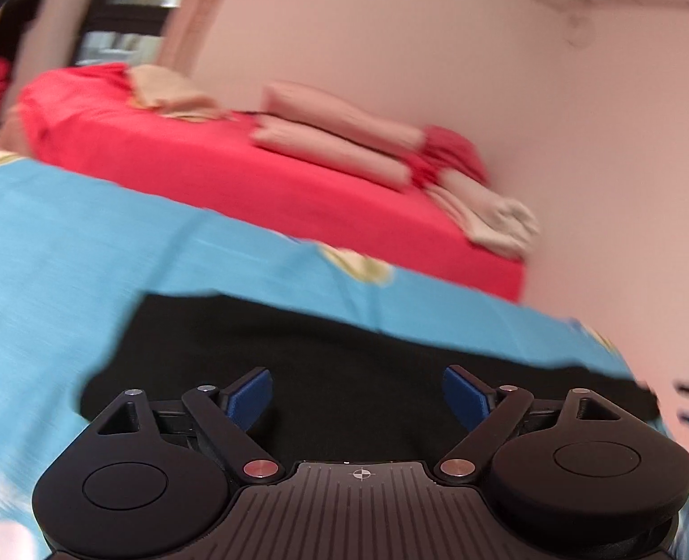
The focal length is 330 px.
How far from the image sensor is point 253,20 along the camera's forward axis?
108.5 cm

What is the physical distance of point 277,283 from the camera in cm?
35.1

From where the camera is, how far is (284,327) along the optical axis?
0.288 metres

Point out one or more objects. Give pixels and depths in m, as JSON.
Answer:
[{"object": "wall", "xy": [480, 76], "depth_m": 1.288}, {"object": "red bed", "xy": [211, 165], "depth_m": 0.759}, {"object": "pants", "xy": [328, 345], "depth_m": 0.286}]

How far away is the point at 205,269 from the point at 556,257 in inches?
42.20

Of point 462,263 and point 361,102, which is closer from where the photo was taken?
point 462,263

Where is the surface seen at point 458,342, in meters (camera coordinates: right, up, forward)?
(0.137, -0.075, 0.380)

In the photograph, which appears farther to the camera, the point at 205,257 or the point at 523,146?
the point at 523,146

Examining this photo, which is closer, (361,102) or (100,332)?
(100,332)

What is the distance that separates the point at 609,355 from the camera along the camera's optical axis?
0.539 meters

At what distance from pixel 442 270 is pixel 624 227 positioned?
60.6 cm

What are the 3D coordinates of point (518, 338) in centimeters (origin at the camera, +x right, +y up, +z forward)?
(26.0, -8.7, 44.5)

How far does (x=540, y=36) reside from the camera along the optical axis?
1099 millimetres

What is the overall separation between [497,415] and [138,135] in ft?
3.068

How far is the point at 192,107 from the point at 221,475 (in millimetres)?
1175

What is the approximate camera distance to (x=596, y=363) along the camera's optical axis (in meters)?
0.481

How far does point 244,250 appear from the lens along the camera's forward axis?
37.7 centimetres

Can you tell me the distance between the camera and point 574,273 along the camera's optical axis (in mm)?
873
